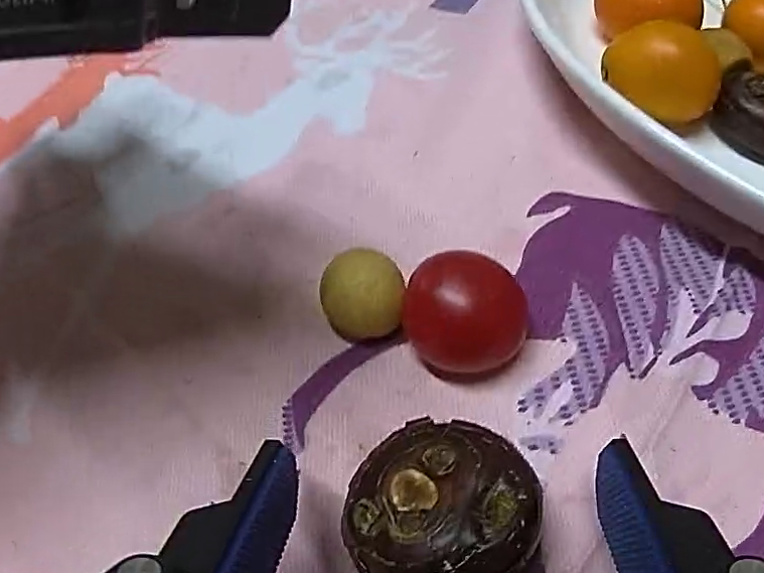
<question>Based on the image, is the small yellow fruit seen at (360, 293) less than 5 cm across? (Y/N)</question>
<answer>Y.</answer>
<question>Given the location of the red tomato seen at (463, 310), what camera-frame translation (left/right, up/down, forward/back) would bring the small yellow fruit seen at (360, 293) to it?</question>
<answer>Right: 2.5 cm, down: 0.4 cm and back: 0.9 cm.</answer>
